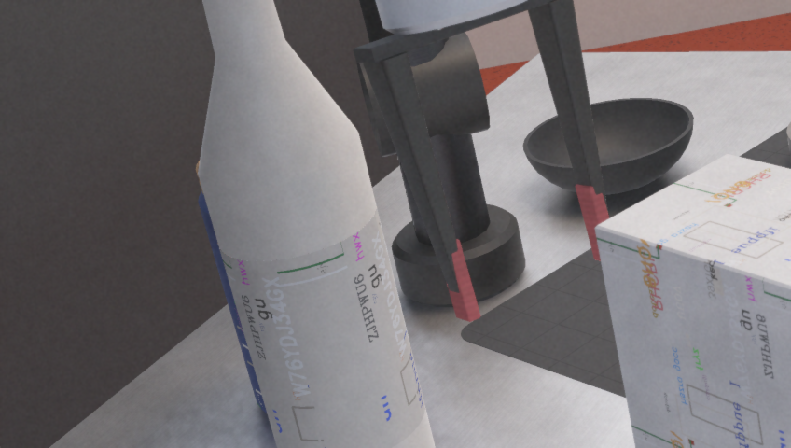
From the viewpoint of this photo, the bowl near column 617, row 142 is 112.9 centimeters away.
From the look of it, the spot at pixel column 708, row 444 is 52.5 centimeters from the camera.
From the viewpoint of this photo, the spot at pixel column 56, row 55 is 115.9 centimeters away.
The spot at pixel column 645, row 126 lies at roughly 112.3 centimeters from the camera.
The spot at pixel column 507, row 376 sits 88.8 centimeters from the camera.
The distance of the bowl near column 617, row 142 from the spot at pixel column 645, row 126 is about 2.2 centimeters.
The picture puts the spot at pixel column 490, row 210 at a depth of 100.8 centimeters.
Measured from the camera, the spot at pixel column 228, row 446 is 88.5 centimeters away.
